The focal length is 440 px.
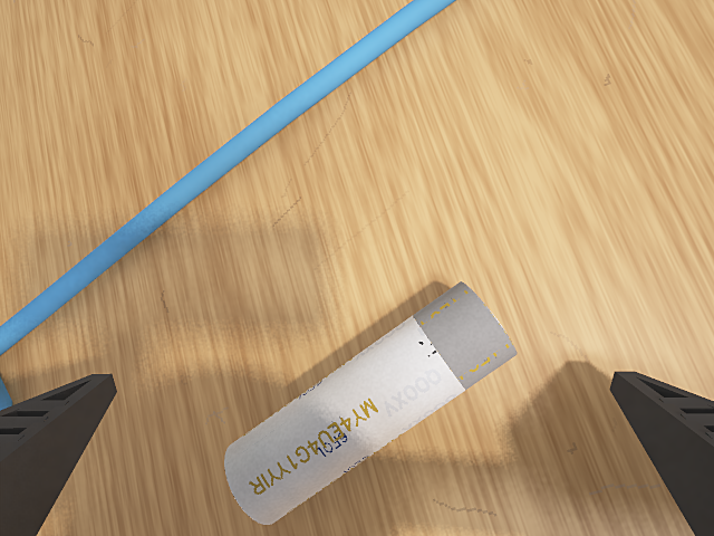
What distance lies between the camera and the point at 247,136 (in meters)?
0.128

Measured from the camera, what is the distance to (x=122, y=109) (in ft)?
0.481

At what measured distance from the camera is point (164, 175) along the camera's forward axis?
139 millimetres

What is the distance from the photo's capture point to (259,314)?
0.411 feet

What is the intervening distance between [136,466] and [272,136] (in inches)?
4.07

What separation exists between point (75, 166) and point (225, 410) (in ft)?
0.317

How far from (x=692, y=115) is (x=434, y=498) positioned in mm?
117

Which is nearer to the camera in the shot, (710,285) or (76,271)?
(710,285)

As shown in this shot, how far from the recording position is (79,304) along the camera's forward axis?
13.7cm

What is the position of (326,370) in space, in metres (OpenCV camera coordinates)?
(-0.008, 0.028, 0.119)

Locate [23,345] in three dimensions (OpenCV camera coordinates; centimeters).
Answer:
(-10.6, 2.5, 13.8)

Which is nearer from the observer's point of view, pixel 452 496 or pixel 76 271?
pixel 452 496

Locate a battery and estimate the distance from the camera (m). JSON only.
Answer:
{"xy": [366, 404], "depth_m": 0.095}

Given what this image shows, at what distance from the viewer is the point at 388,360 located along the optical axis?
0.316 ft

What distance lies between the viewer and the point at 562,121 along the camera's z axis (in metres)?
0.118

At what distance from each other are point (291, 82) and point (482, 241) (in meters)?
0.077

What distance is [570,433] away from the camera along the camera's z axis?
0.344 feet
